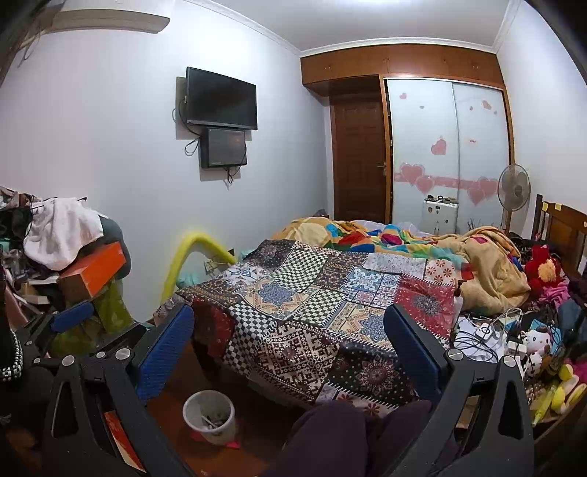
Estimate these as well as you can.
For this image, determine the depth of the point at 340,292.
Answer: 78.7 cm.
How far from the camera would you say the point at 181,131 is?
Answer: 124.2 cm.
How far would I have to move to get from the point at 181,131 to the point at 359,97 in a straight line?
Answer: 256.5 cm.
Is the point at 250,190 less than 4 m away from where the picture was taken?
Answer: Yes.
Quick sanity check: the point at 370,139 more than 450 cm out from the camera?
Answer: No.
